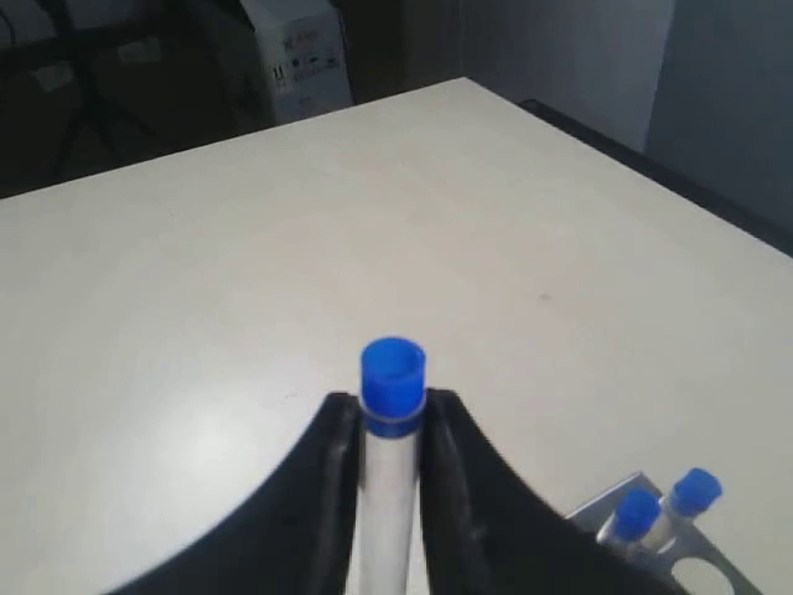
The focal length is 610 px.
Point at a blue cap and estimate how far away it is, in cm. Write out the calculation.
Position in the image: (698, 490)
Opposite edges: (677, 511), (712, 476)
Size in pixels = √((712 − 677)² + (511 − 476)²) = 49 px
True size ≈ 1.8 cm
Distance from the camera = focal length × true size ÷ size in pixels = 610 × 1.8 ÷ 49 = 22.4 cm
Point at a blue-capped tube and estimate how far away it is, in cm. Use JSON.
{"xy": [392, 360], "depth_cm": 10.5}
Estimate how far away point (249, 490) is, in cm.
35.7
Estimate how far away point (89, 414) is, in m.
0.408
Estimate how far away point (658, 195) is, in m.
0.573
